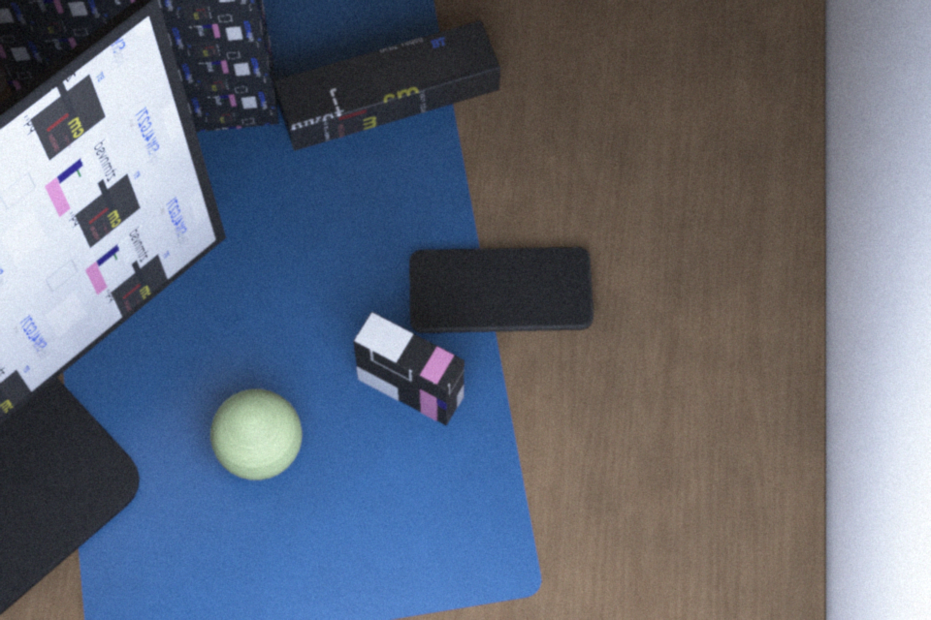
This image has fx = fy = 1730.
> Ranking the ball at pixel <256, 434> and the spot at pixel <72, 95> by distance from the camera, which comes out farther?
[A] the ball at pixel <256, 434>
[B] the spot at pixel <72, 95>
[A] the ball at pixel <256, 434>
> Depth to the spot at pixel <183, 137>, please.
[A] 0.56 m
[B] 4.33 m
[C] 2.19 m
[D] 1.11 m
[D] 1.11 m
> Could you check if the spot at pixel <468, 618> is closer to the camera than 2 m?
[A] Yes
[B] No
[A] Yes
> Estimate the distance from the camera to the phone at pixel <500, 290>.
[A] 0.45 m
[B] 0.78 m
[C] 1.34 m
[C] 1.34 m
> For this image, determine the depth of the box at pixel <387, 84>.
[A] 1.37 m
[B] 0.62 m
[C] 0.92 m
[A] 1.37 m
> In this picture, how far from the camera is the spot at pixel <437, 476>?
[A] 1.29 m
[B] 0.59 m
[A] 1.29 m
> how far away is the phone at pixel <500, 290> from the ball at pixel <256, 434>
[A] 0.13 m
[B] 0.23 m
[B] 0.23 m
